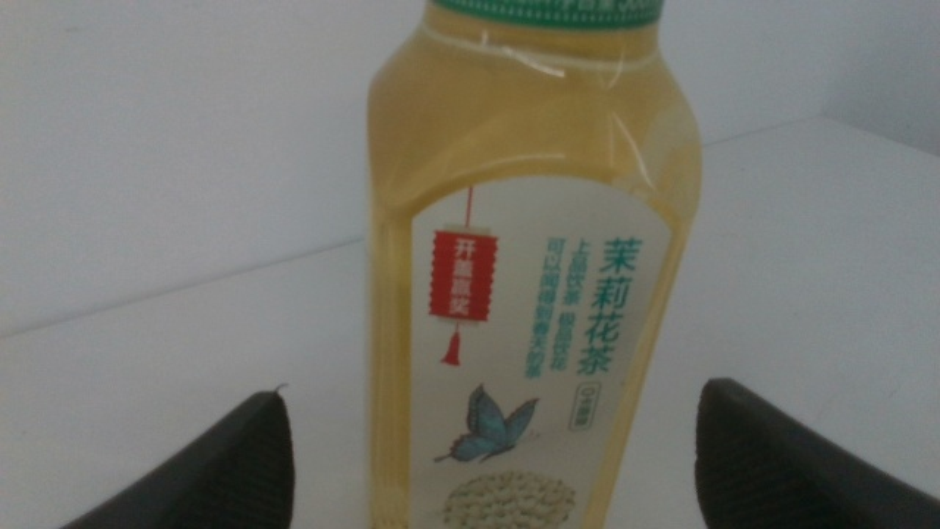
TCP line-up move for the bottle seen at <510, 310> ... Right: 2 mm, up: 21 mm.
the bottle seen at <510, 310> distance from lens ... 115 mm.
